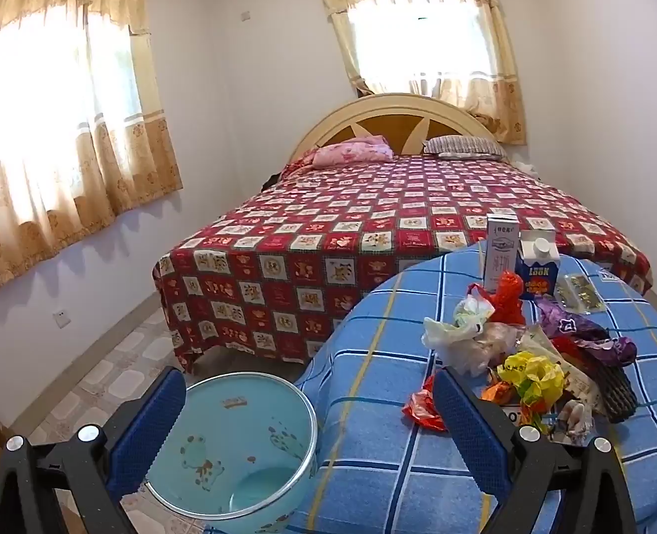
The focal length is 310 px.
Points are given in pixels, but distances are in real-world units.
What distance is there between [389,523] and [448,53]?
2.906 metres

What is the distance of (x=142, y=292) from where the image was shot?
5.822 feet

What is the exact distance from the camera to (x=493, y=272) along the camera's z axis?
46.8 centimetres

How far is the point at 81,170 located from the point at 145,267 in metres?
0.815

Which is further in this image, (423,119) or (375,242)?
(423,119)

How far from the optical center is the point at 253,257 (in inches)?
34.91

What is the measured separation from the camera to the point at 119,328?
1.554 meters

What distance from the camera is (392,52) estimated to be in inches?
83.99

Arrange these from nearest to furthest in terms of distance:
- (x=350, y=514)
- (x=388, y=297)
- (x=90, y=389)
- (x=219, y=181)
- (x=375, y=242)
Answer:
1. (x=350, y=514)
2. (x=388, y=297)
3. (x=375, y=242)
4. (x=90, y=389)
5. (x=219, y=181)

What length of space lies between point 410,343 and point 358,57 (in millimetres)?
2678

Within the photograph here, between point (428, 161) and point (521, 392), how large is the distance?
6.798 feet

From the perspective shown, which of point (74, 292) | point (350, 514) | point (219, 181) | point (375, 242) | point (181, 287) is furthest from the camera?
point (219, 181)

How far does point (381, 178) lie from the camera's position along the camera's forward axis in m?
1.600

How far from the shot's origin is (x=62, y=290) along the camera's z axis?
1.180 meters

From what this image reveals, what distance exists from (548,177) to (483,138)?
2.427 feet

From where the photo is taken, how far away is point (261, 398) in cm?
40.5

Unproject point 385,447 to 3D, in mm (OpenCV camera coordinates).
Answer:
(57, 170, 252)

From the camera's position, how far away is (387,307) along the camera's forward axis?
473mm

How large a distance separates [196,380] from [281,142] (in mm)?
2297

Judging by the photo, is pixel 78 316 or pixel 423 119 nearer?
pixel 78 316

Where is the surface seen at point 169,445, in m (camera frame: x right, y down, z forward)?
(-0.218, 0.246, 0.331)

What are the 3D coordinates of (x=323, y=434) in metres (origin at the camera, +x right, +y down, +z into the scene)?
(-0.004, 0.187, 0.309)

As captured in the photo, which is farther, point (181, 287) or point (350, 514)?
point (181, 287)
